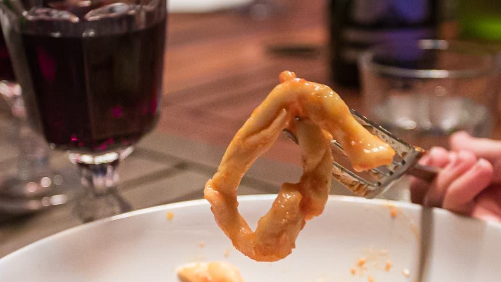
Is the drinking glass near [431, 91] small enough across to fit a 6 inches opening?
Yes.
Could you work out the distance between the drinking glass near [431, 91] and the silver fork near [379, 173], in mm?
170 millimetres.
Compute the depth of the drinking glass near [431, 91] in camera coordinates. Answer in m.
0.671 metres.
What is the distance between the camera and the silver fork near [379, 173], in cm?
51.6 centimetres.
